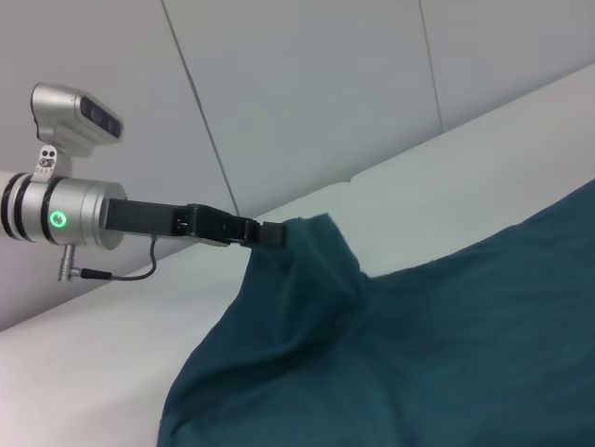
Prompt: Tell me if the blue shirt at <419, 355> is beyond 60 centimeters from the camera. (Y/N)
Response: N.

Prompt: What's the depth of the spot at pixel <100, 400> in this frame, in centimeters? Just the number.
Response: 55.2

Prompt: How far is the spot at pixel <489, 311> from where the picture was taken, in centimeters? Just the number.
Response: 48.4

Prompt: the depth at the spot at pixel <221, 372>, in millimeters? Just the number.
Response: 494

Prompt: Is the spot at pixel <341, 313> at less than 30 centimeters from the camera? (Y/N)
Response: N.

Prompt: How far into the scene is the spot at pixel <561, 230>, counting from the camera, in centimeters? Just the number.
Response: 57.1

